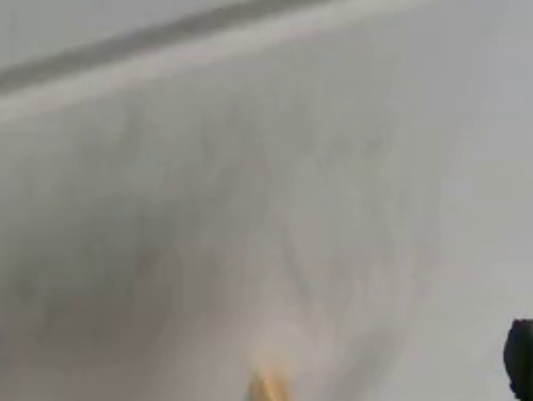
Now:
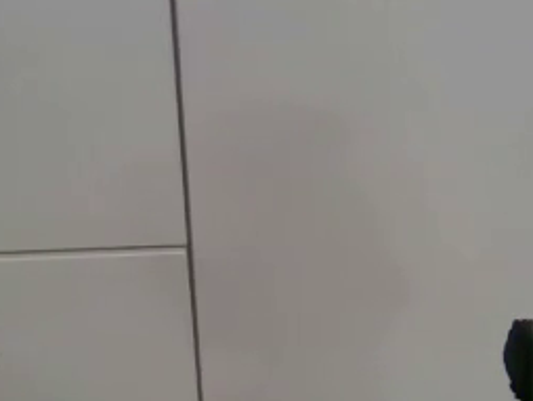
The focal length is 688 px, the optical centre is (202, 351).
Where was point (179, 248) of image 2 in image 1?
out of view
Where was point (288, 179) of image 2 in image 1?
out of view
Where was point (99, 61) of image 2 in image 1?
out of view
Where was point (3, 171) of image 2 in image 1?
out of view
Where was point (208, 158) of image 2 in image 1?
out of view
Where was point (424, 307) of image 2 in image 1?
out of view
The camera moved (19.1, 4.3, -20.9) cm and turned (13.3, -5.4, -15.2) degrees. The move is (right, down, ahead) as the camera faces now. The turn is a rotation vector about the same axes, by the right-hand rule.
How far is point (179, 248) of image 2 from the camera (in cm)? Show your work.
In image 1: out of view, so can't triangulate
Estimated depth ≈ 34.9 cm
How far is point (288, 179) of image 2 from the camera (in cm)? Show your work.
In image 1: out of view, so can't triangulate
Estimated depth ≈ 32.5 cm
